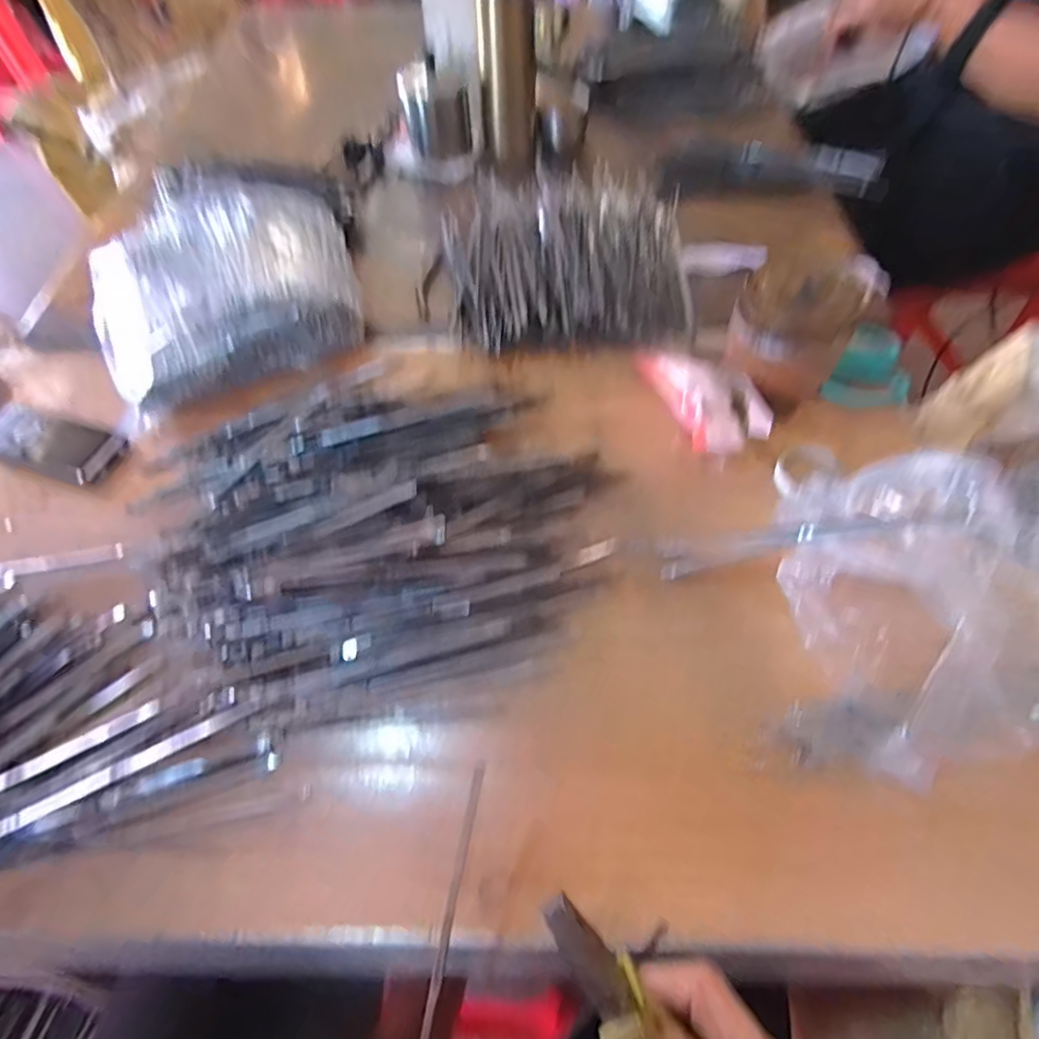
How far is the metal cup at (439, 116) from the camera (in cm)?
67.6
